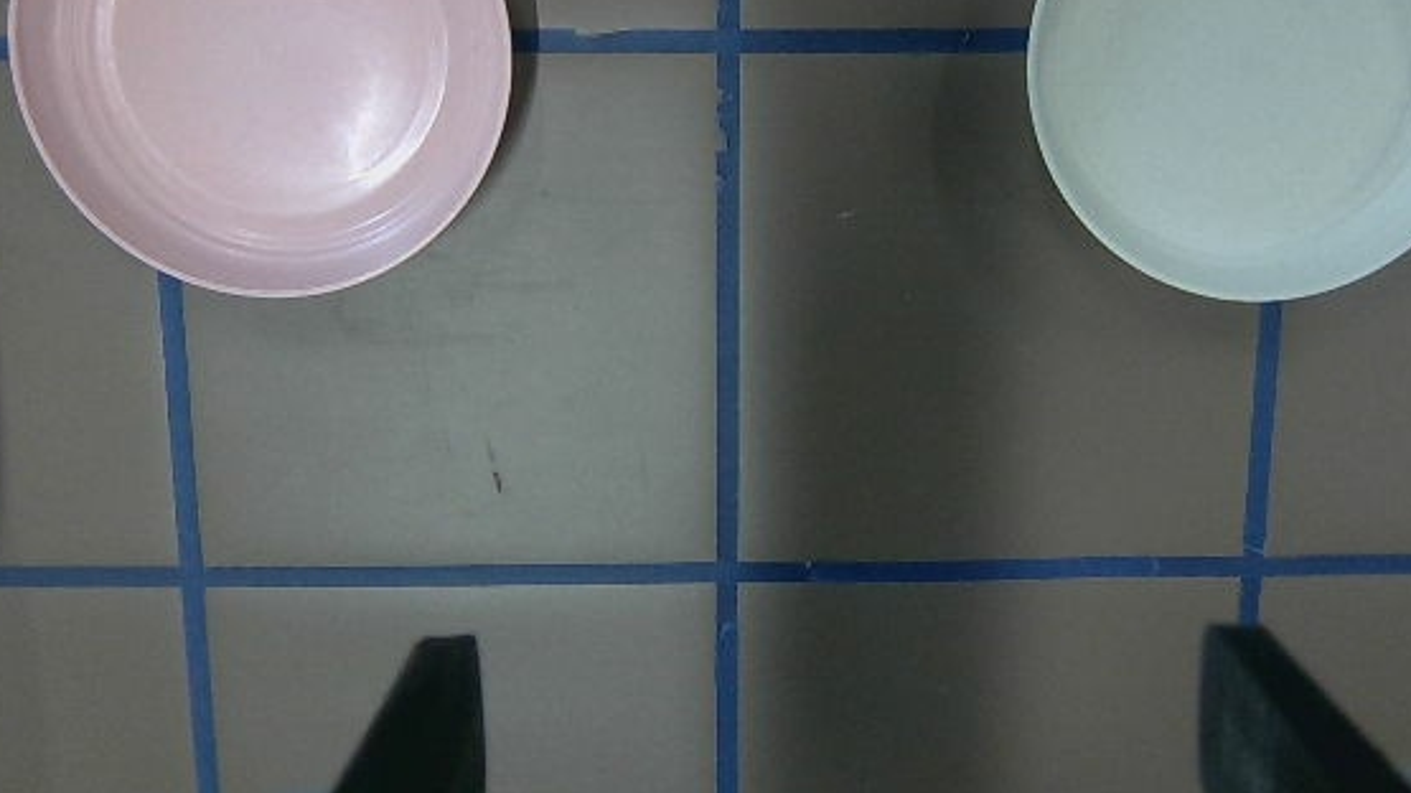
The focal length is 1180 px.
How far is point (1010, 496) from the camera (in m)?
0.536
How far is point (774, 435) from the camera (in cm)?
52.9
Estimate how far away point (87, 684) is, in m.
0.542
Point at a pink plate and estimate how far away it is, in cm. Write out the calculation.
Location: (260, 41)
Edges: (8, 45), (512, 45)
Apparent size = 512 - 8 = 504 px
Physical size ≈ 20.1 cm
Distance from the camera = focal length · physical size / apparent size = 1180 · 20.1 / 504 = 47.1 cm
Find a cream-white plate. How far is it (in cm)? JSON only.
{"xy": [1269, 52], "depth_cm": 49.9}
